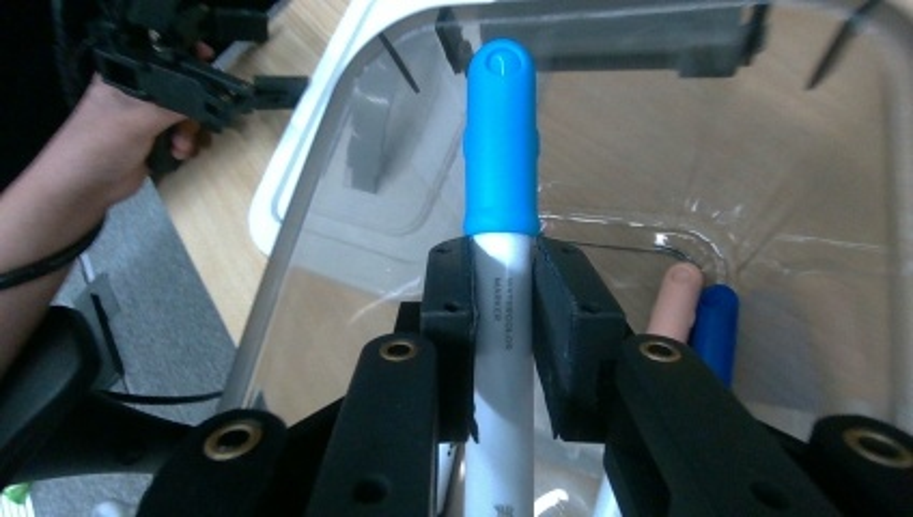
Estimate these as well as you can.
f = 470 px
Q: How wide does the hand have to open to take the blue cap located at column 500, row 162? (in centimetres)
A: 1.8cm
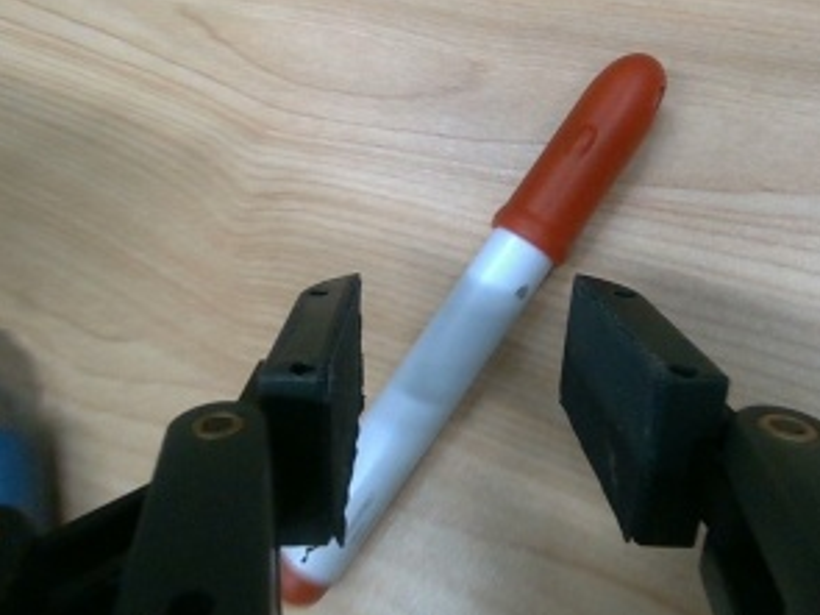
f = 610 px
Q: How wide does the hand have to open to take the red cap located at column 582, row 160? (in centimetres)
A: 1.5cm
